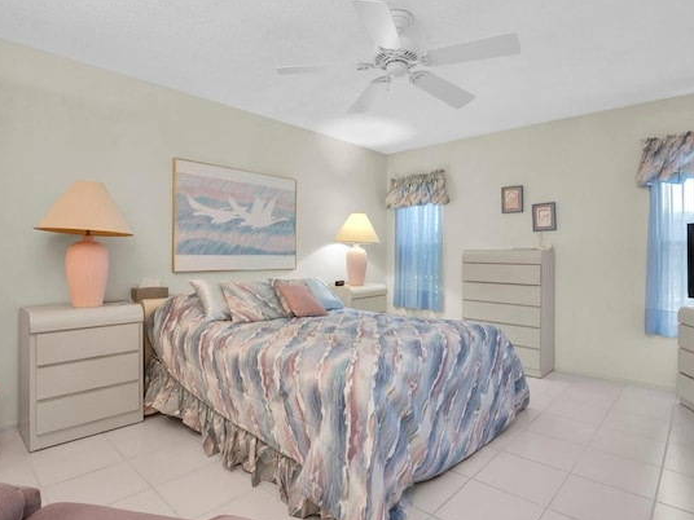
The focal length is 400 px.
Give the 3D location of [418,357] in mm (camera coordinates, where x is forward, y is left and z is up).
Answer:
(1936, -356, -479)

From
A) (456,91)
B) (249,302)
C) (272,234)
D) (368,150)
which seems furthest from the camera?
(368,150)

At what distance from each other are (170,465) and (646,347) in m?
3.78

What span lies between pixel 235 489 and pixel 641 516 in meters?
1.85

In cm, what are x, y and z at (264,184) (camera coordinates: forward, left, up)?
(391, 79, 74)

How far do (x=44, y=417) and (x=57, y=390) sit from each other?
155 millimetres

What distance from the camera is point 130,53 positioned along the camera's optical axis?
2.76 meters

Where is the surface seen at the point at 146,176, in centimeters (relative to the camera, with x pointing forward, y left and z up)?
(321, 156, 66)

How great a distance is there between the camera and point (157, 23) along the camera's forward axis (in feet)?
7.85

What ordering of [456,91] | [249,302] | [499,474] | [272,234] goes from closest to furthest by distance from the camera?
1. [499,474]
2. [456,91]
3. [249,302]
4. [272,234]

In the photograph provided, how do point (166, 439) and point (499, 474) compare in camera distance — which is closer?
point (499, 474)

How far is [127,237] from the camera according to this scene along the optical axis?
3.11m

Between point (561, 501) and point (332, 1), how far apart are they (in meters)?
2.74

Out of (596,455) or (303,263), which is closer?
(596,455)

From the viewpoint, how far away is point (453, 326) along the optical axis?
96.5 inches

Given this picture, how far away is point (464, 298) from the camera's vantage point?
4.18 meters

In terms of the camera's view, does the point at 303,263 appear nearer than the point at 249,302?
No

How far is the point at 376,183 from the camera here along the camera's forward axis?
5.14m

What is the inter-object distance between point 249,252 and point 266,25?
6.58 feet

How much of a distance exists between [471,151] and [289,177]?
208cm

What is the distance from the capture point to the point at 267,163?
3.98 m

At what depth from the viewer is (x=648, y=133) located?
11.0ft

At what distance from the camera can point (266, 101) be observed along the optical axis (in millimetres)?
3528
